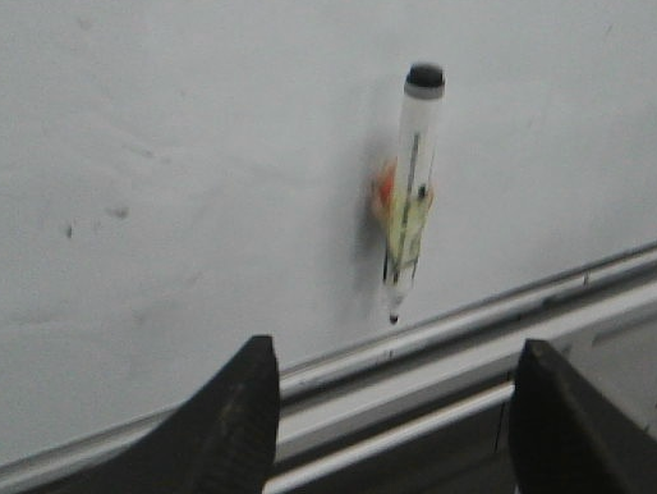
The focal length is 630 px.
Move the jaws to point at the whiteboard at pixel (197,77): how far each way?
Answer: left by 0.066 metres and up by 0.036 metres
Fingertips to the marker, what's the distance?
Answer: 0.145 metres
distance camera the whiteboard
Answer: 0.215 metres
